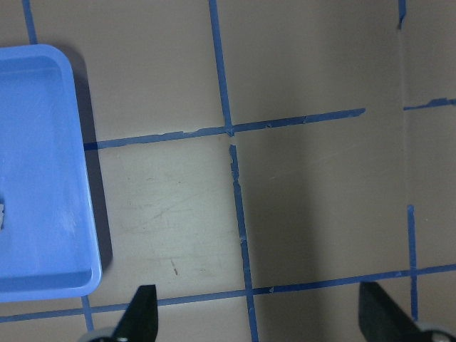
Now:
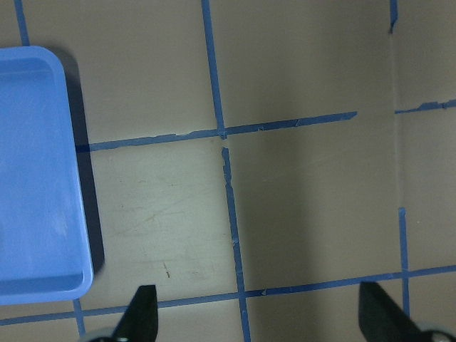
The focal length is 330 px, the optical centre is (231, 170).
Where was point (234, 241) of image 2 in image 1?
[241, 238]
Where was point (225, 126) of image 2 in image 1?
[233, 123]
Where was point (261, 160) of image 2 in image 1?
[268, 158]
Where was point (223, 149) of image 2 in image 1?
[230, 146]
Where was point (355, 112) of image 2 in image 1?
[364, 109]
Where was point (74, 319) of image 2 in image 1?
[82, 316]
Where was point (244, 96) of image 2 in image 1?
[252, 93]
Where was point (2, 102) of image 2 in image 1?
[10, 101]
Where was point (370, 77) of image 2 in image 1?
[378, 73]
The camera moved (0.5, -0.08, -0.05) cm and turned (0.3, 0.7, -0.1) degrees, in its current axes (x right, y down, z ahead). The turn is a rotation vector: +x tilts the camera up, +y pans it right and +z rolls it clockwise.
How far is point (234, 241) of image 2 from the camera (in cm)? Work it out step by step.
In image 1: (241, 238)
Lens distortion: small
With the camera's turn undone = (241, 238) rotated by (-0.3, -0.7, 0.1) degrees = (237, 240)
Disparity in x = 237 - 234 = 3 px, too small to triangulate
Depth by eye: about 47.1 cm
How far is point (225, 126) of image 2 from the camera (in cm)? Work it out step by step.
In image 1: (233, 123)
Lens distortion: small
With the camera's turn undone = (233, 123) rotated by (-0.3, -0.7, 0.1) degrees = (229, 125)
Disparity in x = 229 - 225 = 4 px, too small to triangulate
Depth by eye: about 44.7 cm
